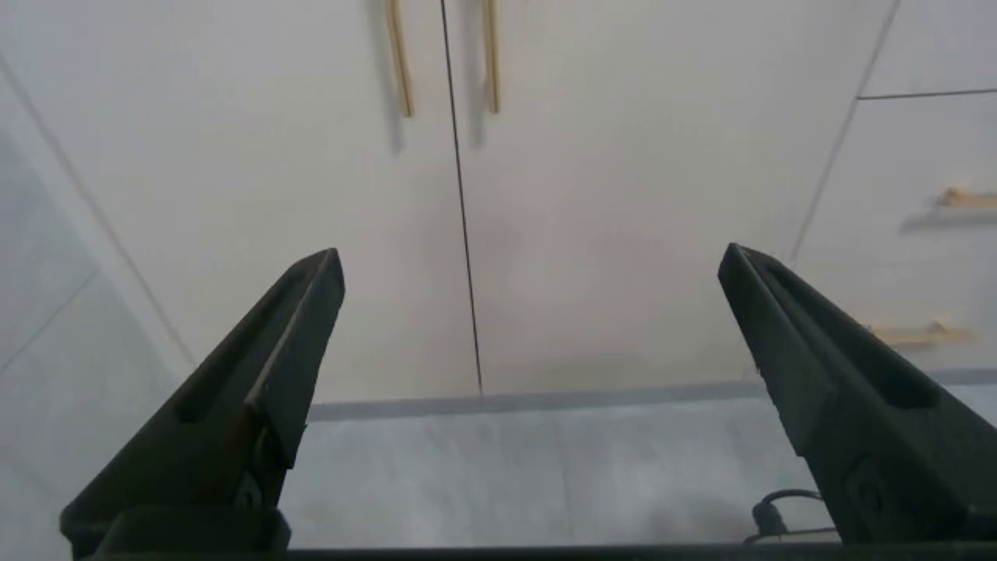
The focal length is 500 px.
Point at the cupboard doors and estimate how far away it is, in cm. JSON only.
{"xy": [625, 141], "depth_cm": 52.5}
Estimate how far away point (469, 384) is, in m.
0.769
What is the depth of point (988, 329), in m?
0.773
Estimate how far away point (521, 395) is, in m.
0.798
